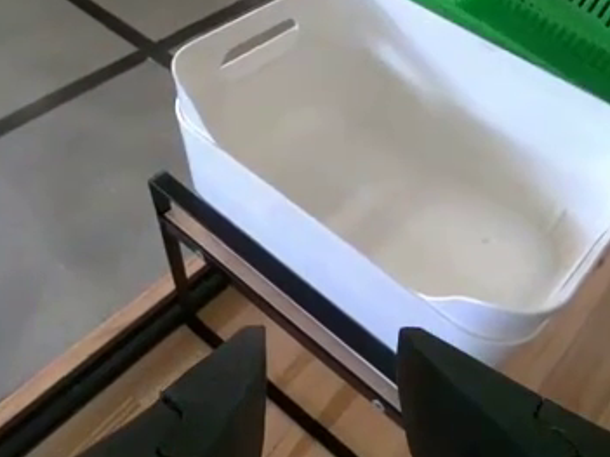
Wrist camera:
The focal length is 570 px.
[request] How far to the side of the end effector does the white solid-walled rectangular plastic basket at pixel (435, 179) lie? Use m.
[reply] right: 0.081m
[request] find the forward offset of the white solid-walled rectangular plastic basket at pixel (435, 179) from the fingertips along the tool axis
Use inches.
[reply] 10.1in
